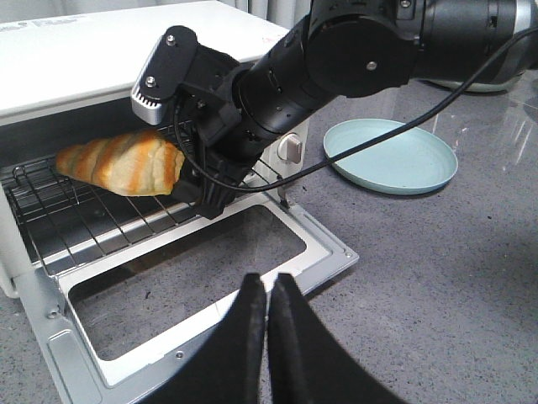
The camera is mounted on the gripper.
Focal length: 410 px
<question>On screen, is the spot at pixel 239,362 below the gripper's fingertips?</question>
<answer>Yep.</answer>
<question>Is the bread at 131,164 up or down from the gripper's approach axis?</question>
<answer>The gripper should go down.</answer>
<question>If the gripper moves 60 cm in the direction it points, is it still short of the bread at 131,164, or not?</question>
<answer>nope</answer>
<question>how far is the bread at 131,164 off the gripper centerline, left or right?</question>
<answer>Close to 12.6 cm left.</answer>
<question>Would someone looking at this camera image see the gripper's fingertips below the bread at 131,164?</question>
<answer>Yep.</answer>
